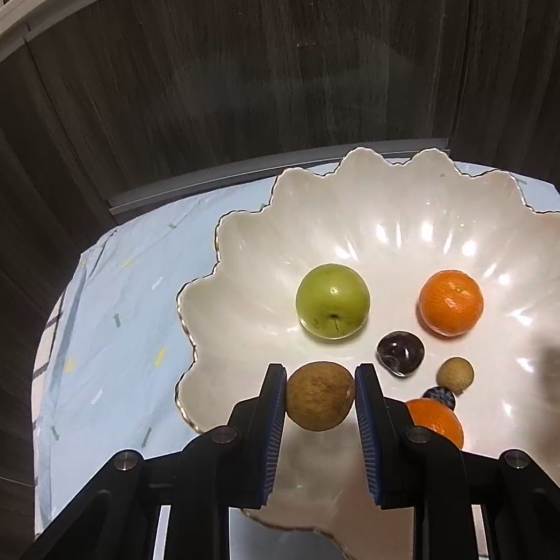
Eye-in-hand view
### Moving straight at a fixed speed, which of the small brown round fruit near (x=319, y=391) or the green apple would take the camera fewer seconds to touch?
the small brown round fruit

### Suppose the arm on whichever side of the frame is closer handles the orange near (x=450, y=297). Is that the left-side arm?
no

### If the image were rotated 180 degrees in its own plane, which side of the orange near (x=450, y=297) would the green apple be on, right or left?
right

